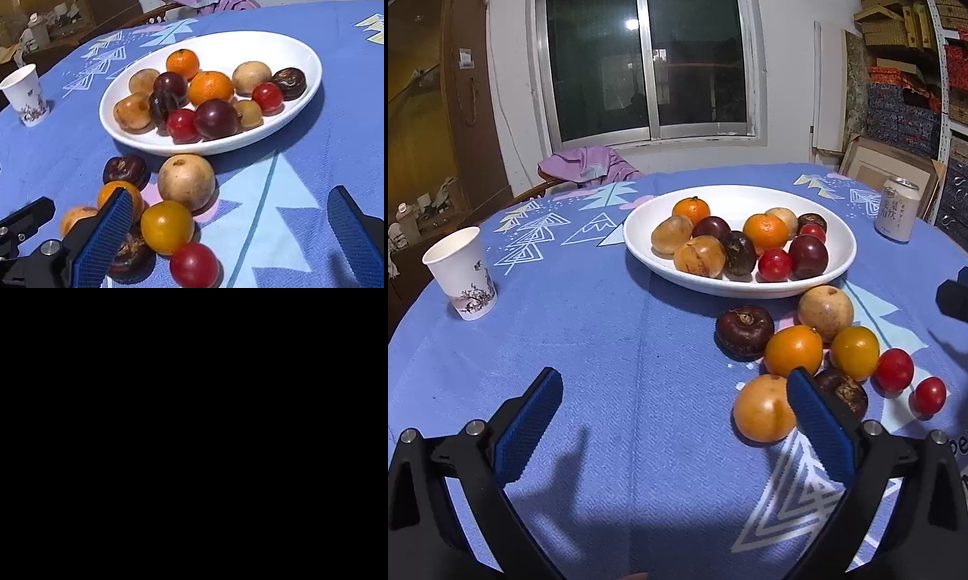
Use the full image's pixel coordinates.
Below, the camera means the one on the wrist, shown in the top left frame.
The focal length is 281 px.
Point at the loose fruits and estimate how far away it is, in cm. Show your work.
Pixel: (186, 181)
Edge pixels: (160, 168), (214, 192)
Size in pixels = √((214 - 160)² + (192 - 168)²) = 59 px
Physical size ≈ 4.5 cm
Distance from the camera = focal length · physical size / size in pixels = 281 · 4.5 / 59 = 21.4 cm
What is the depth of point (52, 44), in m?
1.135
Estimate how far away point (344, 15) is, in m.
0.491
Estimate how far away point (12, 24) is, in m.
1.422
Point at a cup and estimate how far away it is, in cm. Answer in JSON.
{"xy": [25, 96], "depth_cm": 35.0}
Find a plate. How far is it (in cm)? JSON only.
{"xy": [303, 59], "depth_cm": 32.8}
